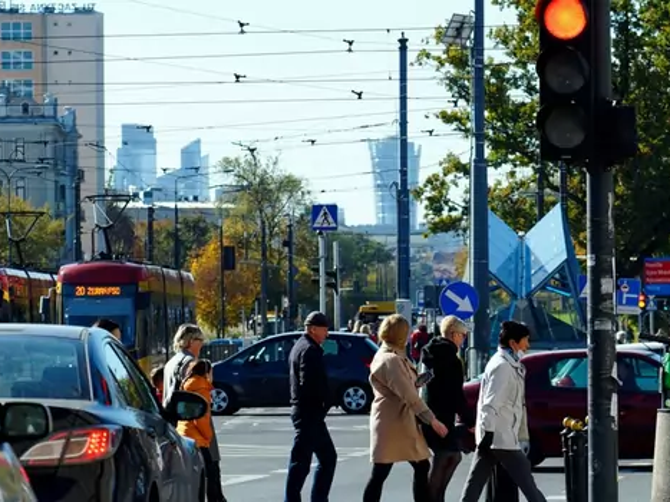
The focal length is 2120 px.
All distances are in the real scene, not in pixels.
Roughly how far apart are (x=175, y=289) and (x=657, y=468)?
34099 millimetres

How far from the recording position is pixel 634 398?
889 inches

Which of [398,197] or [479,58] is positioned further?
[398,197]

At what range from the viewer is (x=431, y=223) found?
65.9m

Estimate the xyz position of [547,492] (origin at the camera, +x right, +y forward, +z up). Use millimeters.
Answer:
(1998, 19978, -2275)

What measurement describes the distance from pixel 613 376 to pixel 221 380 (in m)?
26.2

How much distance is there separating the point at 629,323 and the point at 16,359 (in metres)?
60.1

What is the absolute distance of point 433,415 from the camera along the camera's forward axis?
15.0 meters

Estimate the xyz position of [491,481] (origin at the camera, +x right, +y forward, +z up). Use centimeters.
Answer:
(120, 1625, -176)

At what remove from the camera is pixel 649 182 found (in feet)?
207

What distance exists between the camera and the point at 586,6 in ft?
39.5

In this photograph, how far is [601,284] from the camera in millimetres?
12534

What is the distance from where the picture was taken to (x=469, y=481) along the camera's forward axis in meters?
15.2

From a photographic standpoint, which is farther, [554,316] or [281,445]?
[554,316]

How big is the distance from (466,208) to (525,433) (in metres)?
49.5

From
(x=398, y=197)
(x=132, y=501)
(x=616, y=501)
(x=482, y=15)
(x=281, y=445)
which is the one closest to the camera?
(x=132, y=501)

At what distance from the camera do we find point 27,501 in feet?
22.6

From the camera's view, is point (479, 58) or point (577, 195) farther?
point (577, 195)

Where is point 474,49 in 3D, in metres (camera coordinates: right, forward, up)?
(2.33, 35.52, 3.37)

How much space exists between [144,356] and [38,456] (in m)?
32.3

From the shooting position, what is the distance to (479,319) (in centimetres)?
3556

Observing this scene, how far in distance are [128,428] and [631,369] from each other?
13.5 meters

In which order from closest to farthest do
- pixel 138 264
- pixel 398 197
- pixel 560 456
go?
pixel 560 456
pixel 138 264
pixel 398 197
